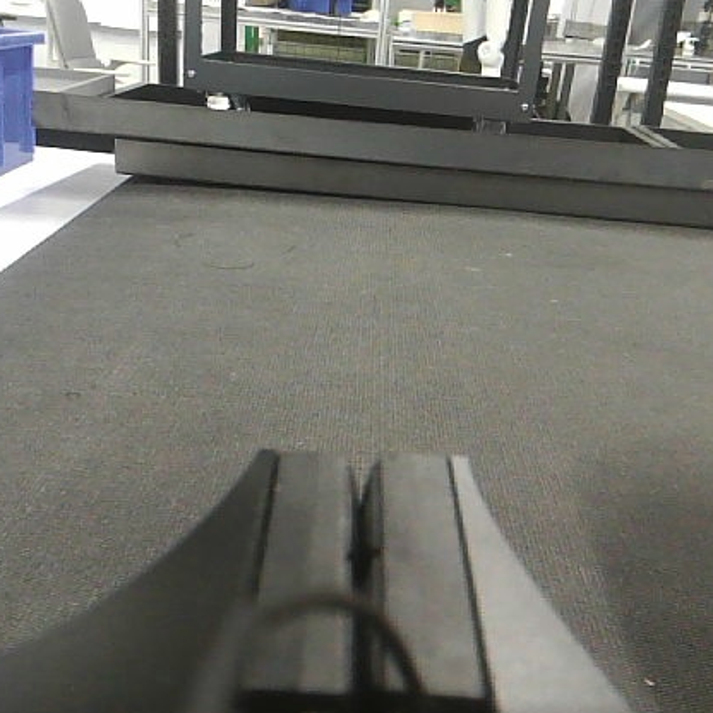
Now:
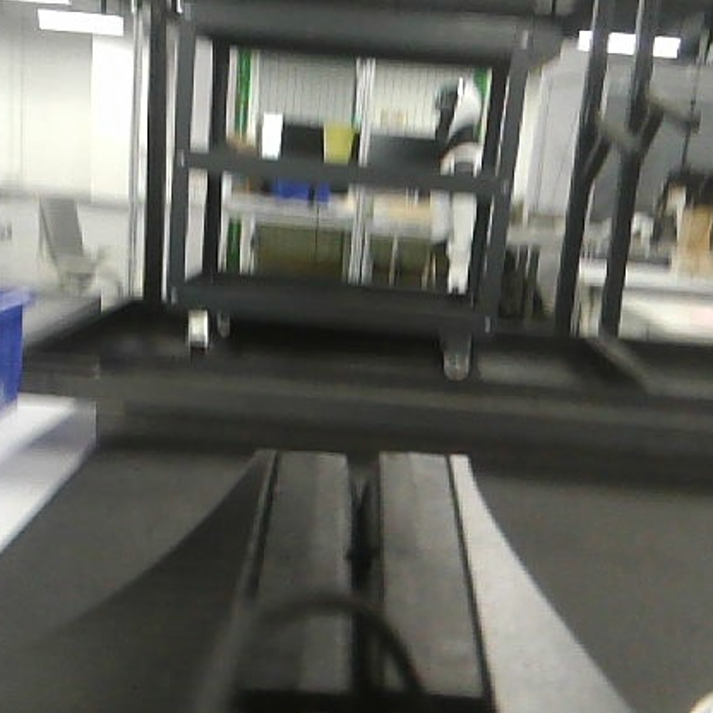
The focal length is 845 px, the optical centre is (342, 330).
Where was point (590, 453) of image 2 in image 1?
[637, 193]
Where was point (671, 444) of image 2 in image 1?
out of view
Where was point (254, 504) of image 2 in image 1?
on the gripper
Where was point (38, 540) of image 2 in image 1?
[60, 249]
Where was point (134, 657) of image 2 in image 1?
on the gripper
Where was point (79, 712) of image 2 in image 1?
on the gripper
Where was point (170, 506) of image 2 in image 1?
[196, 228]
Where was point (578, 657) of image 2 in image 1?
on the gripper
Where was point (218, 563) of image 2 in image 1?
on the gripper
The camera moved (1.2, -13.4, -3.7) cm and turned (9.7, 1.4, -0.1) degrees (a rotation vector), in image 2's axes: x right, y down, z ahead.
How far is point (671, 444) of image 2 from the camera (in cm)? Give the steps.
In image 1: out of view, so can't triangulate
Depth ≈ 100.7 cm
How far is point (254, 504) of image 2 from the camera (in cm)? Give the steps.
In image 1: it moves with the camera, so can't triangulate
Depth ≈ 10.0 cm
